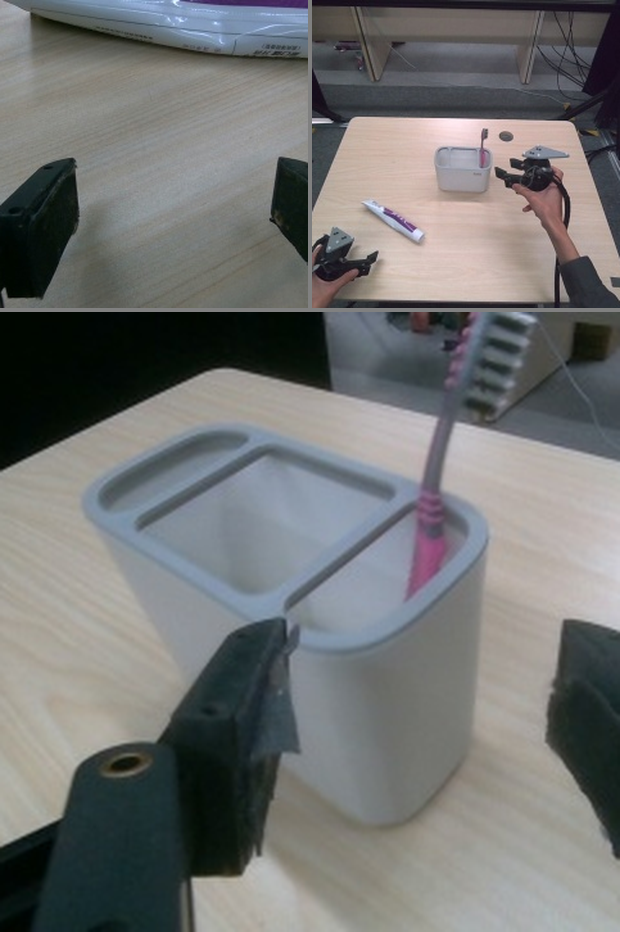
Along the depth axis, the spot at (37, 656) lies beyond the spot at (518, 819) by 12 centimeters.
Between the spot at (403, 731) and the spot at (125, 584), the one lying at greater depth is the spot at (125, 584).
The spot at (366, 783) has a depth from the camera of 20 centimeters.
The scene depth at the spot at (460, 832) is 22 centimeters.
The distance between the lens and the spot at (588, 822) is 21 centimeters.
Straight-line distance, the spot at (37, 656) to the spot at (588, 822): 30 centimeters.
